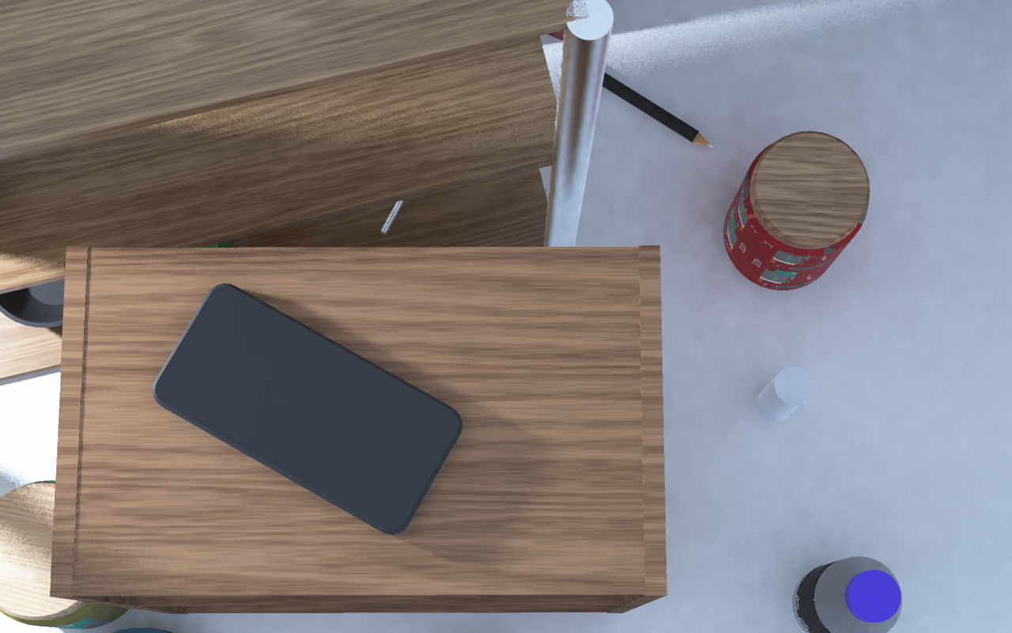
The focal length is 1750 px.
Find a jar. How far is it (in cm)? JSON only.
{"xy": [796, 210], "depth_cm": 106.2}
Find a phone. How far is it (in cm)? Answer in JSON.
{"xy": [308, 408], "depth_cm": 84.2}
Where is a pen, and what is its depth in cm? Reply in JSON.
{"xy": [654, 110], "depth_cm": 119.6}
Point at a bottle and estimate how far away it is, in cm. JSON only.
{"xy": [847, 597], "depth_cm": 100.8}
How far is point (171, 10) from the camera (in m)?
0.76
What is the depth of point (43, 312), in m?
1.16
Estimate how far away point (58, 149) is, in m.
0.97
